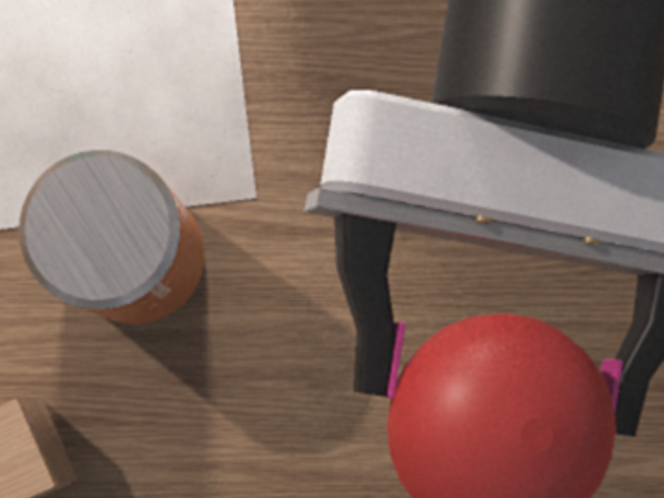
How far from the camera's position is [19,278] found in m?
0.71

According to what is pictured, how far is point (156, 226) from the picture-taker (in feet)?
1.98

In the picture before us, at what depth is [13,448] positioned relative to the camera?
2.124 ft

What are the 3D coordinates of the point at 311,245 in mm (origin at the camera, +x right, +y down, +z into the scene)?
(-11, -2, 714)

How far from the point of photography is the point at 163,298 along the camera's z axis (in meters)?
0.65

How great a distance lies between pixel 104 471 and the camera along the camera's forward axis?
2.298 feet

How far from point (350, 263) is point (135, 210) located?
0.818ft

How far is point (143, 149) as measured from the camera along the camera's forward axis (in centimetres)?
72.0

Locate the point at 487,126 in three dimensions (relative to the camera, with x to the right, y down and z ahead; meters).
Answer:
(0.045, -0.035, 0.379)

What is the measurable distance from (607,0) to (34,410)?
0.41 m

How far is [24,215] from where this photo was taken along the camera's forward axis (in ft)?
1.99

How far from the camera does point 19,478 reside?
0.65 m

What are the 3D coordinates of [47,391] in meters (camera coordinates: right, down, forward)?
(-0.153, 0.077, 0.706)

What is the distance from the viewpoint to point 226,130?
2.365 ft
